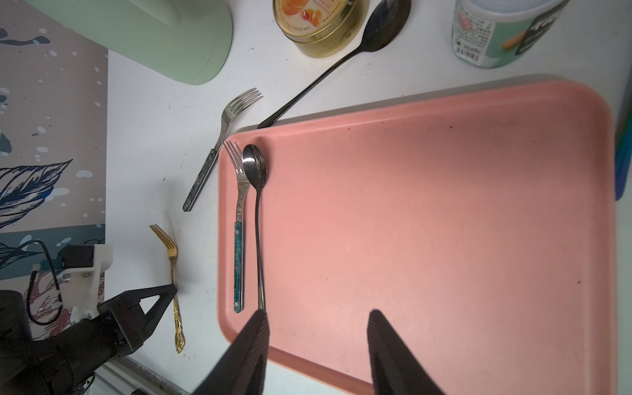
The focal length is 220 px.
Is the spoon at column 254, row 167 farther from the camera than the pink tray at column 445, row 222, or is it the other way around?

spoon

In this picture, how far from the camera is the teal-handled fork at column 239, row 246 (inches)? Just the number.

11.8

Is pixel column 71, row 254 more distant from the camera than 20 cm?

yes

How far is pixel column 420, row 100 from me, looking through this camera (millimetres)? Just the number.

206

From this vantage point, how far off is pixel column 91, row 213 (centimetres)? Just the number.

51.4

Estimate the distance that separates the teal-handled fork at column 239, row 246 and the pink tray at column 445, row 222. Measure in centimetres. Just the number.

24.6

